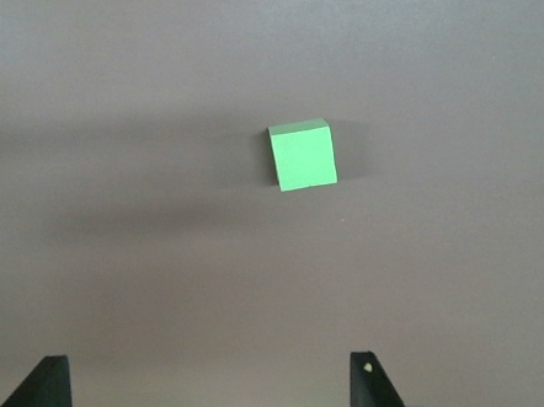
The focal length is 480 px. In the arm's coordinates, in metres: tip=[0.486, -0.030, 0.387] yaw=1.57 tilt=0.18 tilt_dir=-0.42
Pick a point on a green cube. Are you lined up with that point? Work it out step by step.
Green cube: pixel (303, 154)
Going straight down, the gripper lands at: (255, 142)
Offset right in the image ≈ 0.051 m
Offset up in the image ≈ -0.001 m
Image right, in the arm's axes = (cos(yaw), sin(yaw)) = (cos(1.57), sin(1.57)) = (0.001, 1.000)
Image up, in the arm's axes = (-sin(yaw), cos(yaw)) = (-1.000, 0.001)
Move = offset right × image right + offset up × image up = 0.051 × (0.001, 1.000) + (-0.001) × (-1.000, 0.001) = (0.001, 0.051) m
New position = tip + move = (0.486, -0.030) + (0.001, 0.051) = (0.487, 0.021) m
Length of the move = √(0.001² + 0.051²) = 0.051 m
Lined up (within 0.02 m)? 0.051 ≥ 0.02, so no
